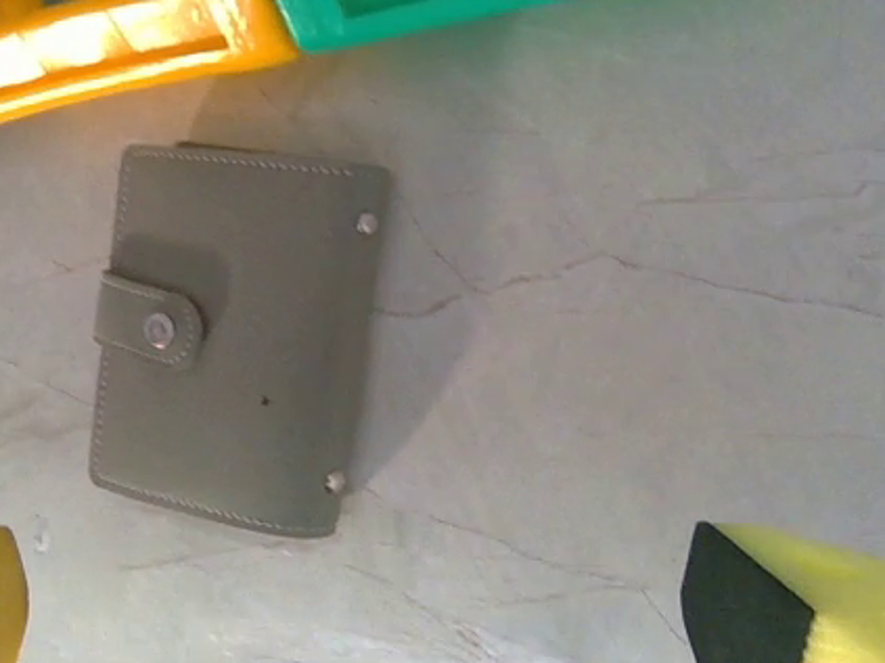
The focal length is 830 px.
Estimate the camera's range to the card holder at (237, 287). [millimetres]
Around 228 millimetres.
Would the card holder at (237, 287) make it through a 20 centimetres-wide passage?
yes
